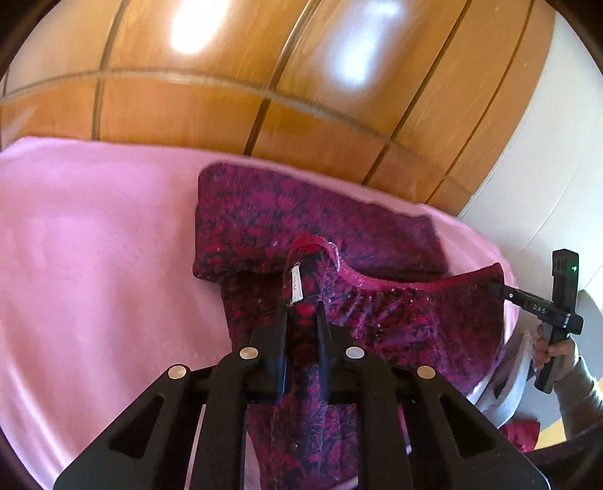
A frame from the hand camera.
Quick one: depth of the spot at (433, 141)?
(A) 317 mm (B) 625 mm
(B) 625 mm
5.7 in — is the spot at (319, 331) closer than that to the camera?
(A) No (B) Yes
(B) Yes
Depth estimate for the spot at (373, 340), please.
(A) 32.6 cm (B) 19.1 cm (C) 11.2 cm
(B) 19.1 cm
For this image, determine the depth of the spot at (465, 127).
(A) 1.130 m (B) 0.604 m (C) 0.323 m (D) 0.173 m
(B) 0.604 m
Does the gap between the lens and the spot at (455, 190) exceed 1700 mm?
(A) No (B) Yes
(A) No
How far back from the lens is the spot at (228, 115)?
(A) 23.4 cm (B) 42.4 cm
(B) 42.4 cm
